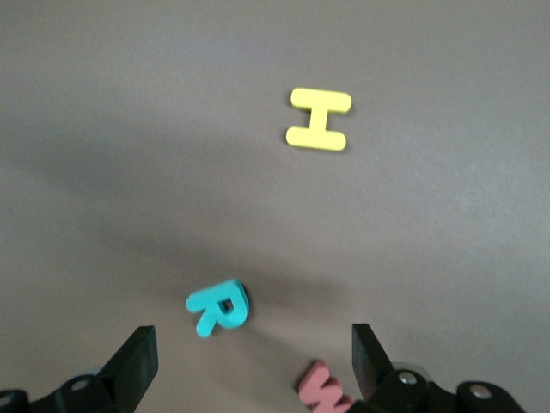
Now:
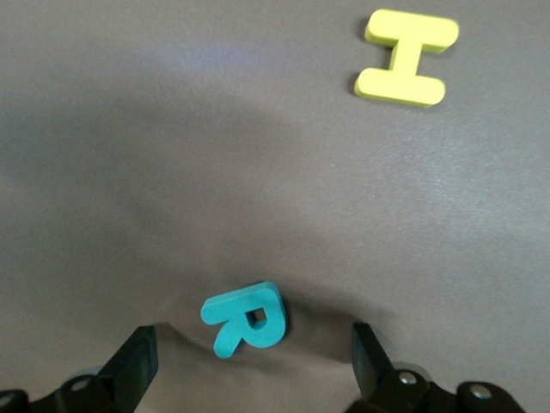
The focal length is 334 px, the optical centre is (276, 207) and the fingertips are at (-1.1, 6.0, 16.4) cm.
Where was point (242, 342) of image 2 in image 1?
[217, 325]
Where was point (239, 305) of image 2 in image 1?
[214, 297]
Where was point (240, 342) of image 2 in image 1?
[215, 324]
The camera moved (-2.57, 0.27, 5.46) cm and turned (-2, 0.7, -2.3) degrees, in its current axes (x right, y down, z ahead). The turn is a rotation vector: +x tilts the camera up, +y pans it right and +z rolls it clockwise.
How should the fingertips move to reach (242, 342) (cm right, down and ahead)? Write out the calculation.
Match in image 1: (217, 325)
Lens distortion: small
With the camera's turn undone = (217, 325) rotated by (2, -0.7, 2.3) degrees = (209, 310)
Disparity in x = 209 - 242 = -33 px
Pixels from centre = 209 - 276 = -67 px
Depth = (focal length * move right - pixels from centre * move ahead) / disparity = (334 * (-2.57) - (-67) * 5.46) / (-33) = (-858.38 - (-365.82)) / (-33) = -492.56 / (-33) = 14.9 cm
Right of the camera = (x - centre x) * depth / focal length = (242 - 276) * 14.9 / 334 = -1.5 cm
Down from the camera = (y - centre y) * depth / focal length = (342 - 207) * 14.9 / 334 = 6.0 cm
Offset = (right, down, depth) - fingertips = (-1.5, 6.0, 14.9) - (-1.1, 6.0, 16.4) = (-0.4, 0.0, -1.5) cm
If I closed now, would that point be between the fingertips? yes
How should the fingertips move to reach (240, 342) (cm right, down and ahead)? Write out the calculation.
Match in image 1: (215, 324)
Lens distortion: small
With the camera's turn undone = (215, 324) rotated by (2, -0.7, 2.3) degrees = (207, 309)
Disparity in x = 207 - 240 = -33 px
Pixels from centre = 207 - 276 = -69 px
Depth = (focal length * move right - pixels from centre * move ahead) / disparity = (334 * (-2.57) - (-69) * 5.46) / (-33) = (-858.38 - (-376.74)) / (-33) = -481.64 / (-33) = 14.6 cm
Right of the camera = (x - centre x) * depth / focal length = (240 - 276) * 14.6 / 334 = -1.6 cm
Down from the camera = (y - centre y) * depth / focal length = (342 - 207) * 14.6 / 334 = 5.9 cm
Offset = (right, down, depth) - fingertips = (-1.6, 5.9, 14.6) - (-1.1, 6.0, 16.4) = (-0.5, -0.1, -1.8) cm
If I closed now, would that point be between the fingertips? yes
